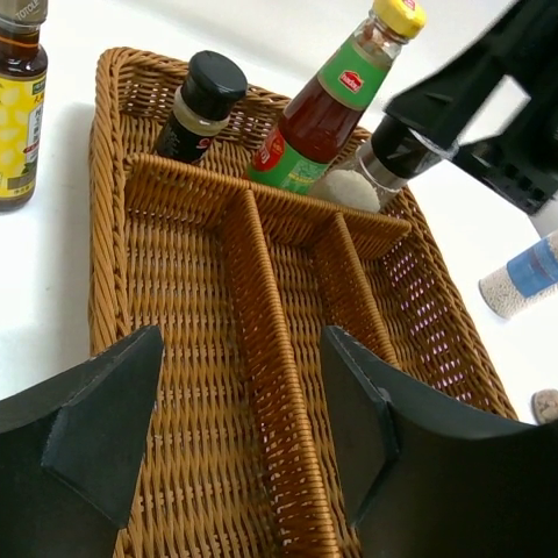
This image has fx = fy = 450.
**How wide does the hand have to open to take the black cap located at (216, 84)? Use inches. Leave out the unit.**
1.4

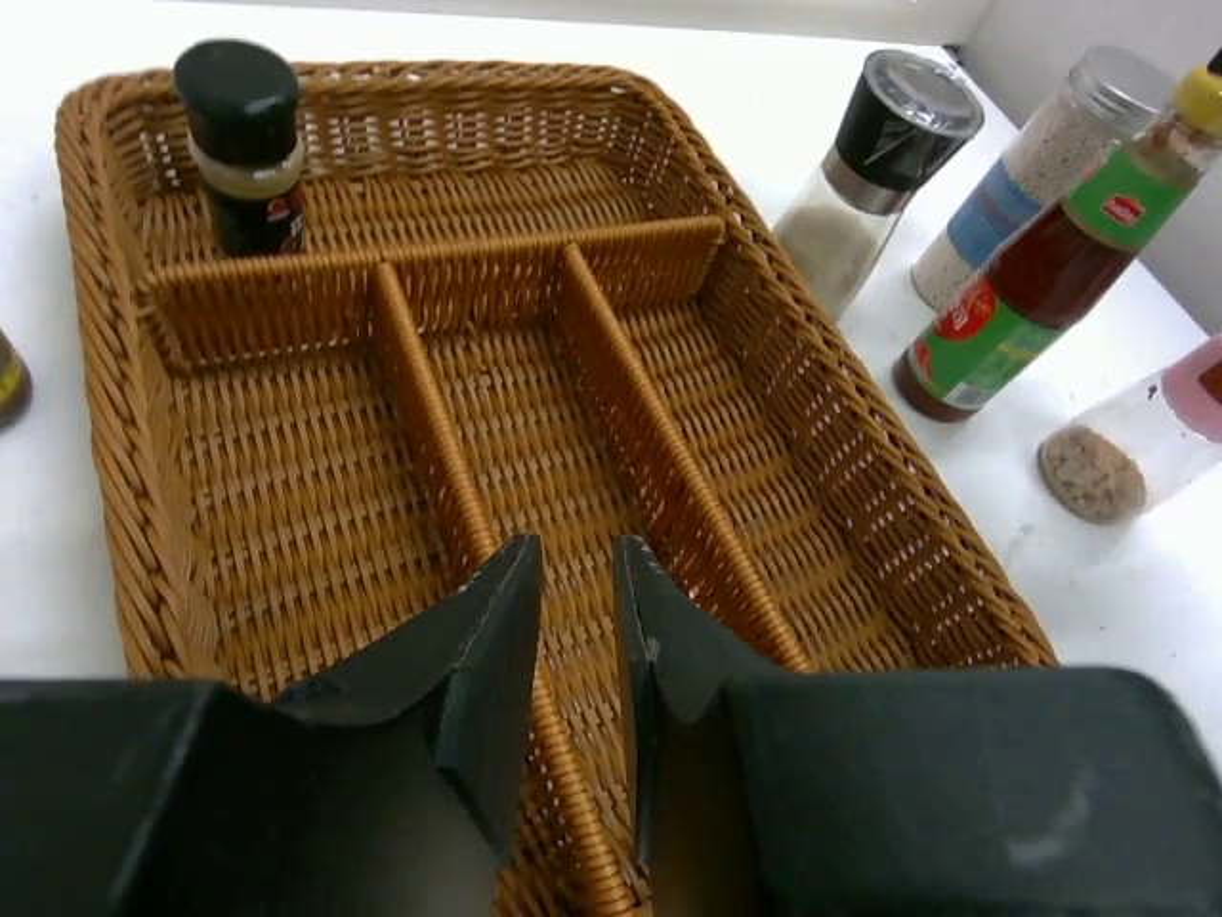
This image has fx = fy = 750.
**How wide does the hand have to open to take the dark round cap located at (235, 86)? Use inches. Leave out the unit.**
1.4

